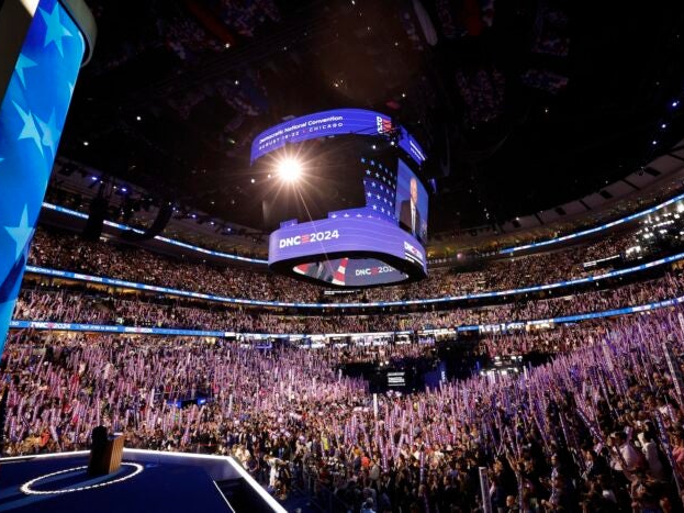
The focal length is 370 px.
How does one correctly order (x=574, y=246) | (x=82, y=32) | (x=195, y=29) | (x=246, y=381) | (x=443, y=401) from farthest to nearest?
(x=574, y=246) > (x=246, y=381) > (x=443, y=401) > (x=195, y=29) > (x=82, y=32)

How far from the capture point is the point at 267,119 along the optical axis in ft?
45.0

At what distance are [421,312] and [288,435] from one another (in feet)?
99.6

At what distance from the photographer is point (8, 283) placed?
1.56 meters

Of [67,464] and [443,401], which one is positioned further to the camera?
[443,401]

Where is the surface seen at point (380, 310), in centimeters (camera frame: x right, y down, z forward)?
(459, 634, 4320)

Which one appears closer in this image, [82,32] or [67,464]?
[82,32]

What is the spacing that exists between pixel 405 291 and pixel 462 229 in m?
10.0

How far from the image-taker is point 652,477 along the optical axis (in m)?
5.08

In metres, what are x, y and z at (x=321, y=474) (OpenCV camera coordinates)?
(-0.49, 5.28, 8.95)

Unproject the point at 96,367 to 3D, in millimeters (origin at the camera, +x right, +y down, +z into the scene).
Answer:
(-12112, 5477, 18640)

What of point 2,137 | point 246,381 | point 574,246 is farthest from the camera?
point 574,246

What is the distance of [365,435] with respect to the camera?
11308 mm

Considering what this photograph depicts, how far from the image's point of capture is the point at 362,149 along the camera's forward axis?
39.3 feet

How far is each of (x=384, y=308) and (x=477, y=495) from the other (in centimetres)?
3609

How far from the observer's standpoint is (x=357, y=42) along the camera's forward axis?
9.33 metres

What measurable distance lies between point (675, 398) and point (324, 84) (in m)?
12.7

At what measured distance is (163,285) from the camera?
1257 inches

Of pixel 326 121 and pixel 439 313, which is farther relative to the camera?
pixel 439 313

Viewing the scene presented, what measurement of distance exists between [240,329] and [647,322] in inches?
1196

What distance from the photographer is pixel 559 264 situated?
35.0 metres

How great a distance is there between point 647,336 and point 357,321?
31.3 metres

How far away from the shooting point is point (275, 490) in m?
9.22
